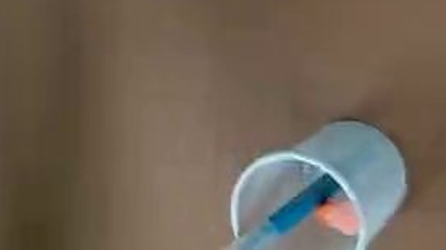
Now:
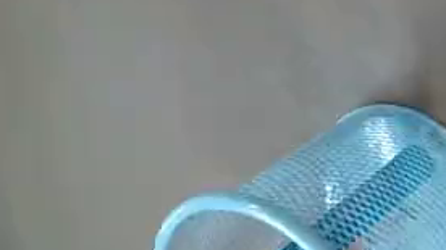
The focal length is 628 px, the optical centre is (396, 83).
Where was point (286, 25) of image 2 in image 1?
[291, 73]
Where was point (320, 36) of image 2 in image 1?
[312, 80]
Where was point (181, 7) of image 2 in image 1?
[218, 59]
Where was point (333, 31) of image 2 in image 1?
[321, 78]
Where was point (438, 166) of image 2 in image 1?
[383, 153]
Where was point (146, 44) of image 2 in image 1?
[186, 81]
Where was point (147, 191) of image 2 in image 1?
[168, 183]
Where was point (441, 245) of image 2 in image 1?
[385, 192]
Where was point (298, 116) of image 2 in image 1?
[292, 129]
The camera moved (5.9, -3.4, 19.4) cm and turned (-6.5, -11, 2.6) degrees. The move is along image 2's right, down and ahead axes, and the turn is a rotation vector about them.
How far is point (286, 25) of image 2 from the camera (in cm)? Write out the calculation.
Match in image 1: (291, 73)
Lens distortion: small
Without the rotation = (291, 73) rotated by (6.5, 11, -2.6) degrees = (410, 4)
Parallax in x = 410 - 286 = 124 px
Pixels from centre = 410 - 396 = 14 px
Depth = (focal length × move right - pixels from centre × move ahead) / parallax = (628 × 5.9 - 14 × 19.4) / 124 = (3705.2 - 271.6) / 124 = 3433.6 / 124 = 27.7 cm
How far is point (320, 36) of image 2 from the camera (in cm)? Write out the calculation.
Match in image 1: (312, 80)
Lens distortion: small
Without the rotation = (312, 80) rotated by (6.5, 11, -2.6) degrees = (431, 10)
Parallax in x = 431 - 320 = 111 px
Pixels from centre = 431 - 396 = 35 px
Depth = (focal length × move right - pixels from centre × move ahead) / parallax = (628 × 5.9 - 35 × 19.4) / 111 = (3705.2 - 679) / 111 = 3026.2 / 111 = 27.3 cm
